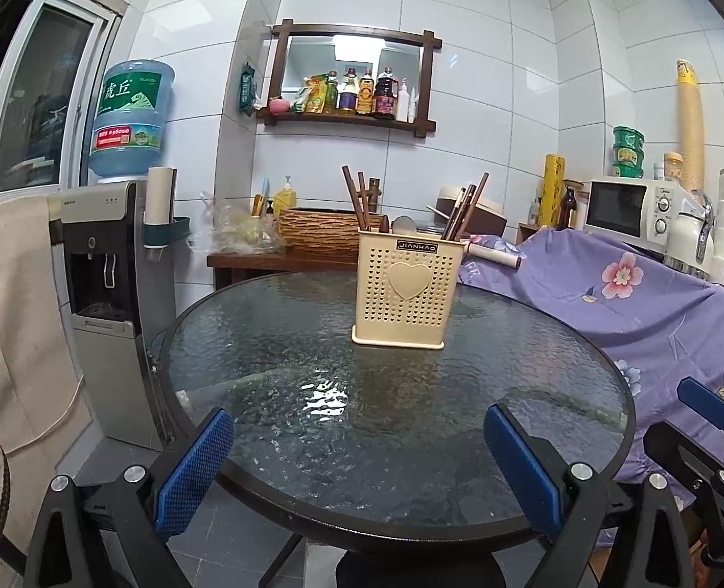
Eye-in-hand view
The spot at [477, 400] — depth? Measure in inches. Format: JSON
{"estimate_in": 12.7}
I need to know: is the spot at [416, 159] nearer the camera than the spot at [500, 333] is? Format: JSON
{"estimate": false}
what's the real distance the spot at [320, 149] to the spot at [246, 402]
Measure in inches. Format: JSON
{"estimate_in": 48.7}
